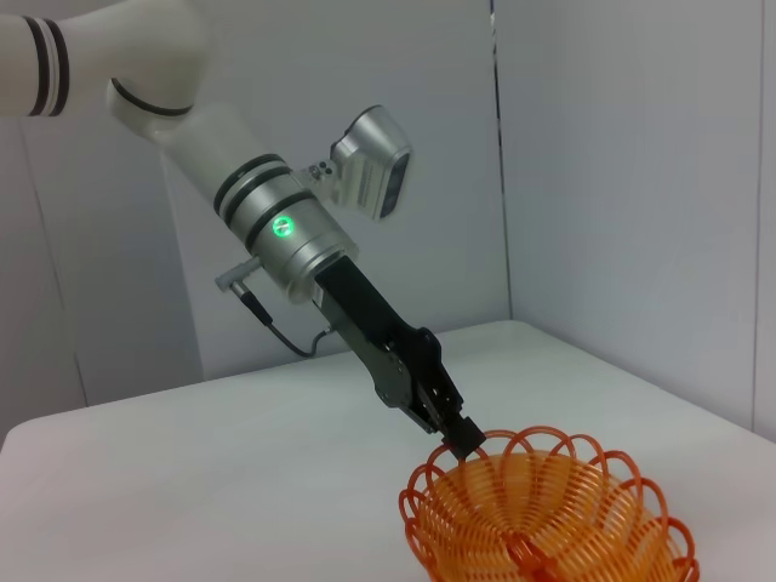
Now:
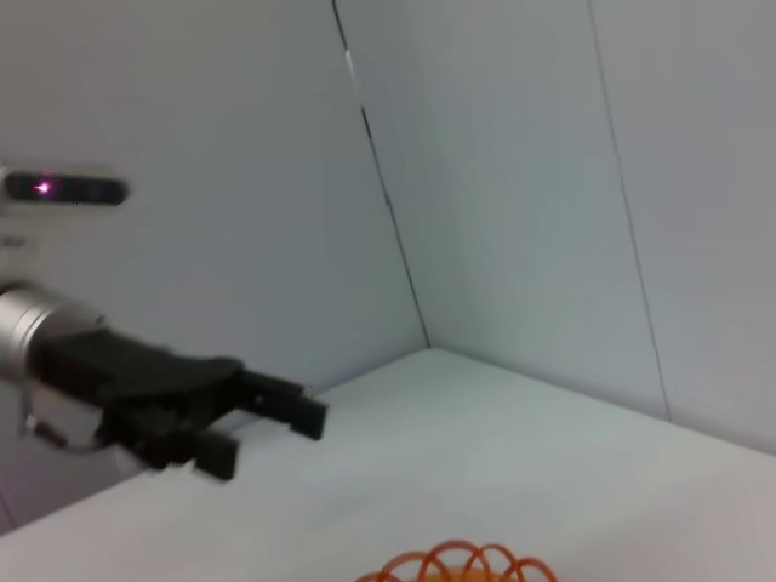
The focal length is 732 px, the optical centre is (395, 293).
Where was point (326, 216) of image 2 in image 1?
[439, 171]
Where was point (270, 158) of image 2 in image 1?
[398, 104]
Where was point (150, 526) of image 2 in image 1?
[228, 426]
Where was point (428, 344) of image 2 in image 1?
[511, 317]
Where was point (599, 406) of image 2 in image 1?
[681, 405]
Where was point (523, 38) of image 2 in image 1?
[685, 22]
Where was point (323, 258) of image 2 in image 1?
[427, 212]
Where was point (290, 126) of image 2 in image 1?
[422, 76]
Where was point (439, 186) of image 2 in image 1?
[559, 160]
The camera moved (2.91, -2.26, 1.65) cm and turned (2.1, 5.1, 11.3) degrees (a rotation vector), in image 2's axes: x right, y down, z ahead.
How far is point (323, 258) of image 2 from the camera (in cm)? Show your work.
Match in image 1: (427, 212)
Lens distortion: small
With the camera's turn undone = (427, 212) rotated by (-2.1, -5.1, -11.3) degrees = (348, 241)
Parallax in x = 348 - 323 = 25 px
Pixels from centre = 348 - 395 = -47 px
Depth = (focal length * move right - pixels from centre * move ahead) / parallax = (732 * 2.91 - (-47) * 1.65) / 25 = (2130.12 - (-77.55)) / 25 = 2207.67 / 25 = 88.3 cm
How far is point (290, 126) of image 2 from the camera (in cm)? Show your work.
Match in image 1: (422, 76)
Lens distortion: small
With the camera's turn undone = (422, 76) rotated by (-2.1, -5.1, -11.3) degrees = (317, 109)
Parallax in x = 317 - 290 = 27 px
Pixels from centre = 317 - 395 = -78 px
Depth = (focal length * move right - pixels from centre * move ahead) / parallax = (732 * 2.91 - (-78) * 1.65) / 27 = (2130.12 - (-128.7)) / 27 = 2258.82 / 27 = 83.7 cm
